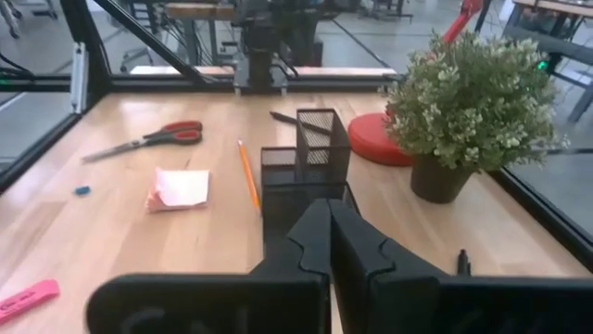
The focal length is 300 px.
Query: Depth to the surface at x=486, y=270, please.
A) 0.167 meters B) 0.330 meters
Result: B
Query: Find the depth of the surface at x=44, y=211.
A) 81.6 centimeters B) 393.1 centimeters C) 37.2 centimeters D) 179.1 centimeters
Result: C
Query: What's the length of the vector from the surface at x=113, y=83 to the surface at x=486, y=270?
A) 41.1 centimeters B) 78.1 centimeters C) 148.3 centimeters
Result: B
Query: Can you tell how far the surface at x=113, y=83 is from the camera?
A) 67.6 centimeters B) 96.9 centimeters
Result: A
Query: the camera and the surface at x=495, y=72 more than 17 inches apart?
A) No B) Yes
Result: A
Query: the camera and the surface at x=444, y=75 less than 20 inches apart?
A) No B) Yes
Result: B
